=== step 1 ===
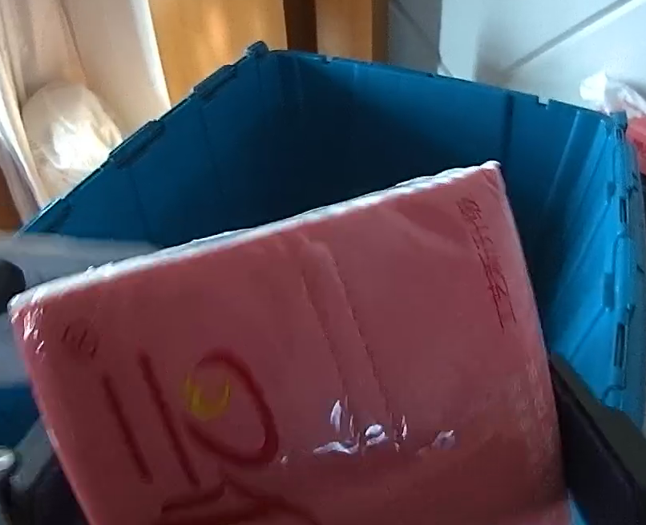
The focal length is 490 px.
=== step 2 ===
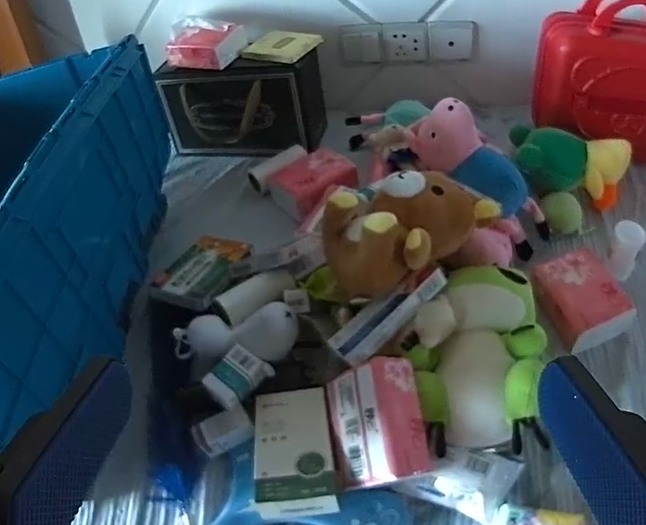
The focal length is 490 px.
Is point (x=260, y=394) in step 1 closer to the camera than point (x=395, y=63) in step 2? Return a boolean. True
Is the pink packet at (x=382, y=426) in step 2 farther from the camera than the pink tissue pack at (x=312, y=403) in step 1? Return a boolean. True
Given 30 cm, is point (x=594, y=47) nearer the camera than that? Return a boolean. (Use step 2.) False
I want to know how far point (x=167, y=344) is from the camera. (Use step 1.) 7.3 cm.
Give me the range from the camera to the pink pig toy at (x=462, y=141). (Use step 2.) 61.5 cm.
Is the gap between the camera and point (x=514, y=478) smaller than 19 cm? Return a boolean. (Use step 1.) True
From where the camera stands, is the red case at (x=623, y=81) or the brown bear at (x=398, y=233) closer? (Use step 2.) The brown bear.
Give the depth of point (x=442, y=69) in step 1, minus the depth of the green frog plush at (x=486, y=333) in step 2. 24.7 cm.
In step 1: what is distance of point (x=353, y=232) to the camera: 7.9 cm.
